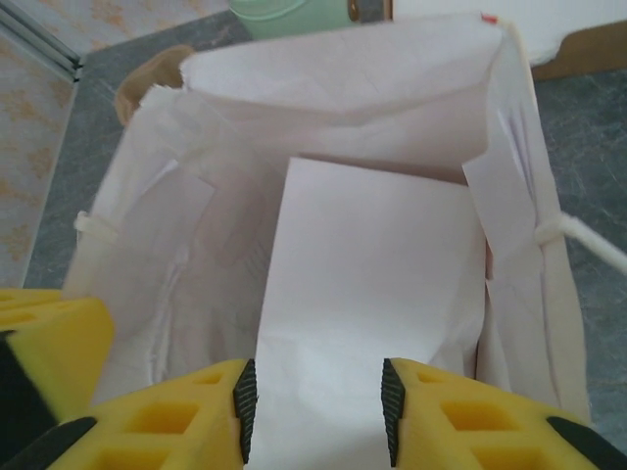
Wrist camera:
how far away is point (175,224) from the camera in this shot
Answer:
Approximately 16.1 cm.
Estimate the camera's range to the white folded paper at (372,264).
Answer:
Approximately 18.1 cm.
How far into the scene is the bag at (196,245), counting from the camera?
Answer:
Approximately 17.5 cm.
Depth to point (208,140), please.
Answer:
Approximately 16.3 cm.
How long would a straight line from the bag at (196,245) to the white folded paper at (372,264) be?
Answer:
Approximately 8.2 cm.
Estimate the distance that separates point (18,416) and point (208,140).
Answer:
Approximately 11.3 cm.
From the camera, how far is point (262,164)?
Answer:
Approximately 19.6 cm.
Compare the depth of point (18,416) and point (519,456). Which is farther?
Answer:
Point (18,416).
